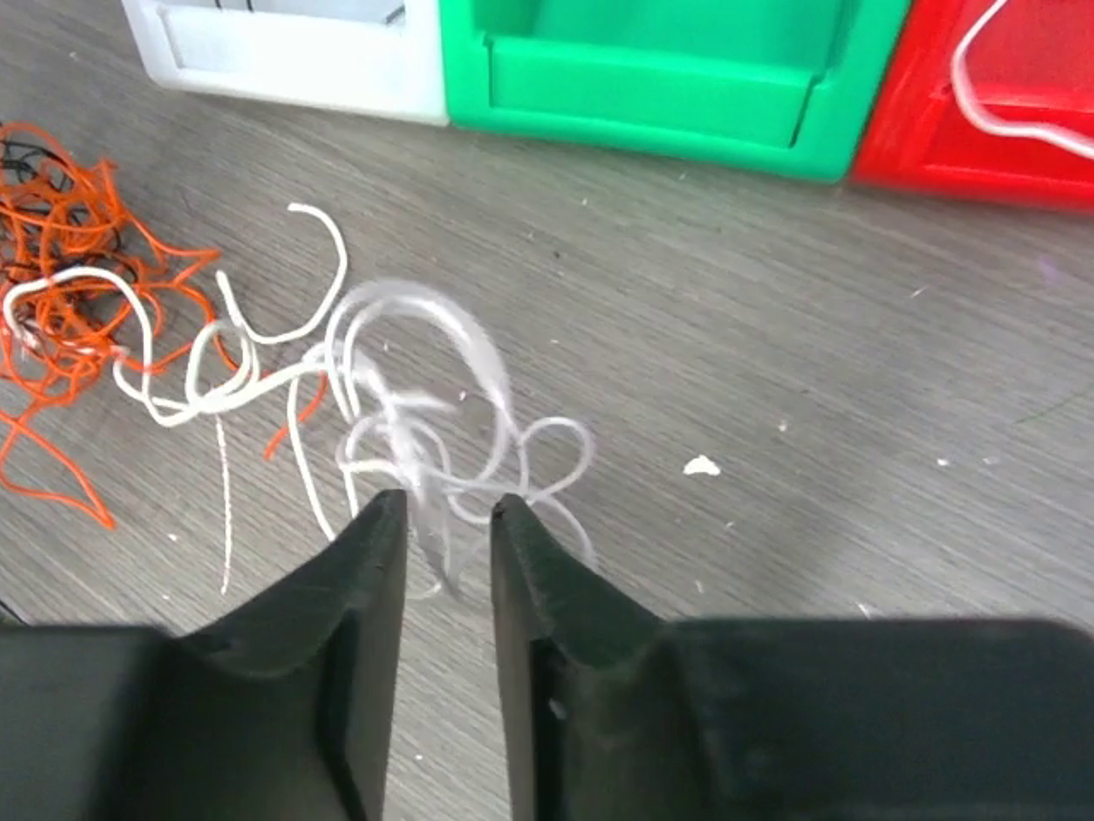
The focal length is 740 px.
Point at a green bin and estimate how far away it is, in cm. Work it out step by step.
Location: (727, 81)
Opposite edges: (447, 89), (876, 89)
Size in pixels = 876 - 447 = 429 px
Physical size ≈ 11.9 cm
Distance = focal length * physical size / size in pixels = 740 * 11.9 / 429 = 20.5 cm
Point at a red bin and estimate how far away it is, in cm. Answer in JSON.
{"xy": [1079, 64], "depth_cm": 21.1}
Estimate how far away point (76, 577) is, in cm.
30.0
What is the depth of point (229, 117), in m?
0.298
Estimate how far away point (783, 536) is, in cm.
22.6
